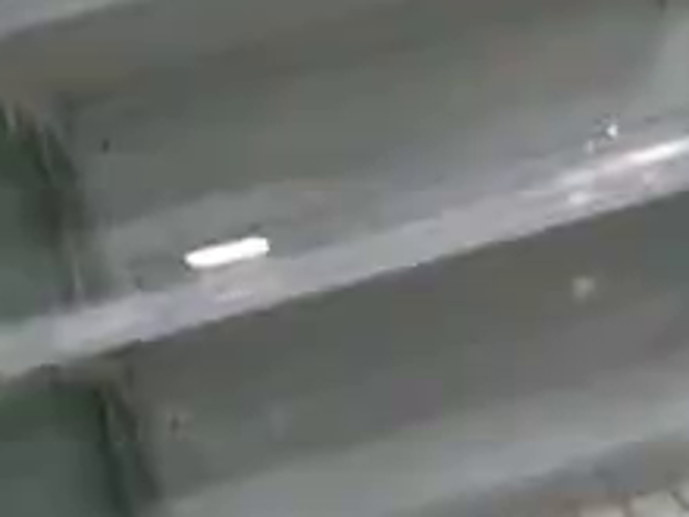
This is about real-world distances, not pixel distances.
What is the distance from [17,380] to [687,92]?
934mm

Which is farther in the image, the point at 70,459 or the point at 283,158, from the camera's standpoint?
the point at 283,158

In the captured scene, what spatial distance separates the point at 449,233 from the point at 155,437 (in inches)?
22.49

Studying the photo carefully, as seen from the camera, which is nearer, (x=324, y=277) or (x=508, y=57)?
(x=324, y=277)

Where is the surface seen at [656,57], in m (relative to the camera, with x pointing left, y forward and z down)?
(-0.438, 1.416, -0.283)

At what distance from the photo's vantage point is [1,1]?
1132mm

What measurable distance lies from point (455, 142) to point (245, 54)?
300 millimetres

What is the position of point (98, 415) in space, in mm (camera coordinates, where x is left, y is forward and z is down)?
(311, 1420, 206)

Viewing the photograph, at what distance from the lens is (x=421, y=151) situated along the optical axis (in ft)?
4.76

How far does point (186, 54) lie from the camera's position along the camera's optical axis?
136.8 cm

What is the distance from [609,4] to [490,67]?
0.621 feet

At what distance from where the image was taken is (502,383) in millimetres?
1390

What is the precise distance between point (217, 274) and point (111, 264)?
0.42 m

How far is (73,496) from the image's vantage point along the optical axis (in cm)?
127.7

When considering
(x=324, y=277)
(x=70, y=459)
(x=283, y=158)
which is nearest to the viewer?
(x=324, y=277)

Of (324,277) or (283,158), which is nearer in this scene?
(324,277)

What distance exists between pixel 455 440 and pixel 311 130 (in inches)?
18.43

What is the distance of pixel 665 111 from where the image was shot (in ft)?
4.64

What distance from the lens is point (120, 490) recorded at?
4.643ft

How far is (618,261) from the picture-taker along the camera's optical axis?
1.38 meters

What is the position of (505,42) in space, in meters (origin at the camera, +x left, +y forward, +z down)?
(-0.228, 1.441, -0.300)

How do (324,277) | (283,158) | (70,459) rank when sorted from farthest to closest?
(283,158) > (70,459) > (324,277)

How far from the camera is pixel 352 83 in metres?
1.46
